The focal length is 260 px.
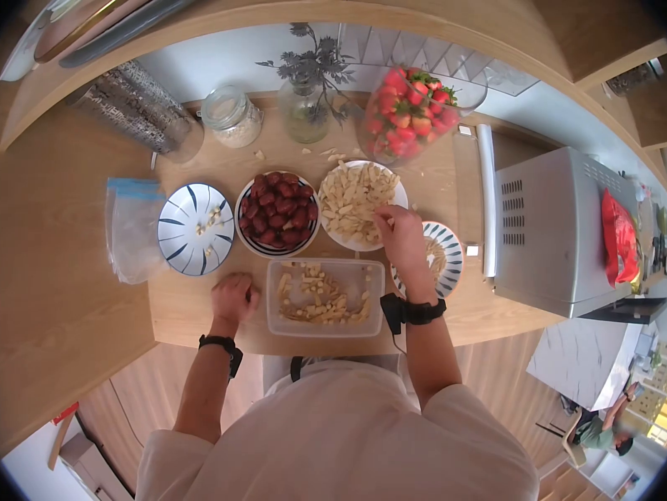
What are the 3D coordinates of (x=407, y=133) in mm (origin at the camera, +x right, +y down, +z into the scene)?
(118, -188, 369)

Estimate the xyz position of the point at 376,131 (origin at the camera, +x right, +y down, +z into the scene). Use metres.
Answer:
(0.079, -0.221, 0.436)

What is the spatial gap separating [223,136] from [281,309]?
386 mm

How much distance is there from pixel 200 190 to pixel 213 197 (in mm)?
45

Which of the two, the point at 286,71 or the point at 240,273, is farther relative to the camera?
the point at 240,273

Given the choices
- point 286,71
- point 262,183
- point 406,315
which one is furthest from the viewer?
point 262,183

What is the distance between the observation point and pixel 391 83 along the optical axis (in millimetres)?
312

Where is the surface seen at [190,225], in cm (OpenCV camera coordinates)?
(-32.7, -5.6, 51.9)

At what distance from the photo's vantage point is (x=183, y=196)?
0.496 meters

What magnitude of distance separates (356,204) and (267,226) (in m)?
0.186

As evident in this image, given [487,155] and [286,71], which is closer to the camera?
[286,71]

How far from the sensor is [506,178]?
49.2 centimetres

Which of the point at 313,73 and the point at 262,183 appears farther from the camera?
the point at 262,183

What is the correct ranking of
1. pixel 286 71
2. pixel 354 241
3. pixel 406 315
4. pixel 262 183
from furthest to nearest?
pixel 354 241 → pixel 262 183 → pixel 406 315 → pixel 286 71

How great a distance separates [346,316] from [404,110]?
42.0 cm

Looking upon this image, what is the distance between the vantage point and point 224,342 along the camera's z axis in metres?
0.437

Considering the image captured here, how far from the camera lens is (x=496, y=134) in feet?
1.702

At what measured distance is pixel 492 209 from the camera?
1.785ft

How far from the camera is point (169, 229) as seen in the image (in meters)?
0.502

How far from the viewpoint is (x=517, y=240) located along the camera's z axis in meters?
0.463

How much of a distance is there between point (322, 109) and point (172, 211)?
44.5 centimetres

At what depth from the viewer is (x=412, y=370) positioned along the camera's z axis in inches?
15.99

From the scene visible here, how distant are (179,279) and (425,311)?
54.0 cm
